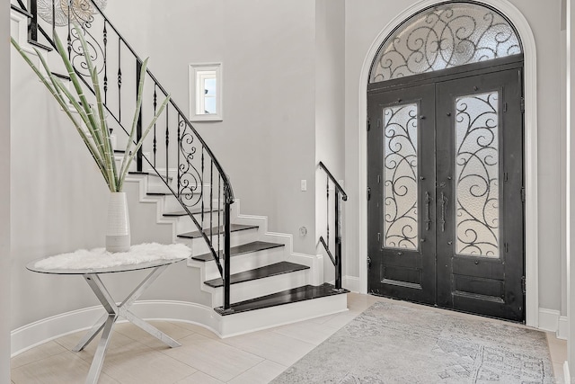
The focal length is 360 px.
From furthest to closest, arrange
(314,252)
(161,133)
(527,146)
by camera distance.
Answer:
(161,133) → (314,252) → (527,146)

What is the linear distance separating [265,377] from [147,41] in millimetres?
4075

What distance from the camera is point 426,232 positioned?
12.4 feet

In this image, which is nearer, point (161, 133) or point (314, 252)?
point (314, 252)

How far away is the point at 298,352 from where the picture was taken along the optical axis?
262 centimetres

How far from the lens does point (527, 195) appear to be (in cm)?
318

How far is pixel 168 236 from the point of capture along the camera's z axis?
3240mm

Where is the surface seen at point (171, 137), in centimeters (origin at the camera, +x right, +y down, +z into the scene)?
(-145, -68, 443)

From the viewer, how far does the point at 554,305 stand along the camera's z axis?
10.1ft

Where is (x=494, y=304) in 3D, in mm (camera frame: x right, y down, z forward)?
(1955, 1060, 3359)

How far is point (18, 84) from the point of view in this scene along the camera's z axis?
2.62 metres

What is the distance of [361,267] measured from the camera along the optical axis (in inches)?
165

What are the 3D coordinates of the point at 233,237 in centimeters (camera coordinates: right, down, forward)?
(-58, 49, 382)

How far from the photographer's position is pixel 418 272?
3.83 metres

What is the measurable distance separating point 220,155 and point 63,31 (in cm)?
207

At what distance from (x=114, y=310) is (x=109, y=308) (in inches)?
1.6

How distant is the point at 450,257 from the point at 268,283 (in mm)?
1865

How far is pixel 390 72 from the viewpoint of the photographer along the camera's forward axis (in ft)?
13.3

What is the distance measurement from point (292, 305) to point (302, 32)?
9.39 feet

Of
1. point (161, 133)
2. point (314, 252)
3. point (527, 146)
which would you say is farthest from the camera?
point (161, 133)

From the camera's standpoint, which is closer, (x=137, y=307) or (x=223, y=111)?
(x=137, y=307)

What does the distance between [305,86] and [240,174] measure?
1.27 meters
